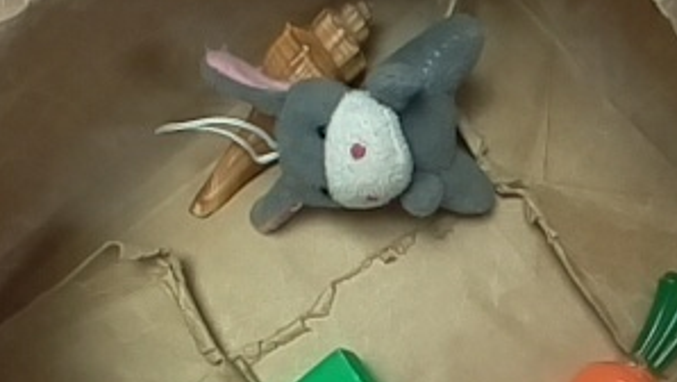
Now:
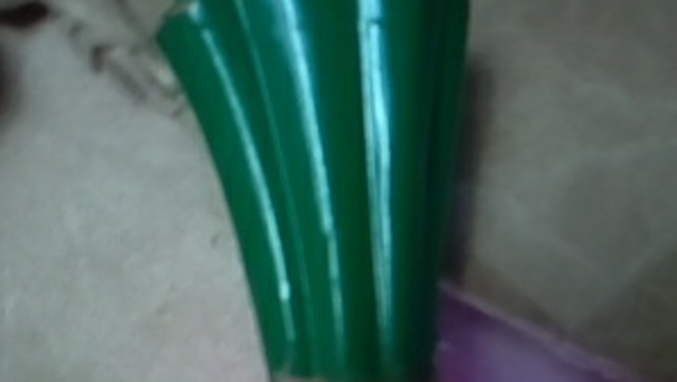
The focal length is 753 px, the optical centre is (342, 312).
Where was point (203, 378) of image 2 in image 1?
[521, 312]
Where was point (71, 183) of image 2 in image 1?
[504, 247]
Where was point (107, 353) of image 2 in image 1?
[498, 296]
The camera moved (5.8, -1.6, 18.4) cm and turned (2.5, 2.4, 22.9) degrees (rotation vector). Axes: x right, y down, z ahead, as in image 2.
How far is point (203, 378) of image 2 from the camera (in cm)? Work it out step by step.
Match in image 1: (521, 312)
Lens distortion: small
Corrected for the turn = (521, 312) rotated by (-2.5, -2.4, -22.9) degrees = (481, 281)
Parallax in x = 481 - 203 = 278 px
Pixels from centre = 481 - 342 = 139 px
Depth = (focal length * move right - pixels from centre * move ahead) / parallax = (753 * 5.8 - 139 * 18.4) / 278 = (4367.4 - 2557.6) / 278 = 1809.8 / 278 = 6.5 cm
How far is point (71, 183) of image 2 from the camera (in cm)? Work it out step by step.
Match in image 1: (504, 247)
Lens distortion: small
Corrected for the turn = (504, 247) rotated by (-2.5, -2.4, -22.9) degrees = (440, 228)
Parallax in x = 440 - 71 = 369 px
Pixels from centre = 440 - 342 = 98 px
Depth = (focal length * move right - pixels from centre * move ahead) / parallax = (753 * 5.8 - 98 * 18.4) / 369 = (4367.4 - 1803.2) / 369 = 2564.2 / 369 = 6.9 cm
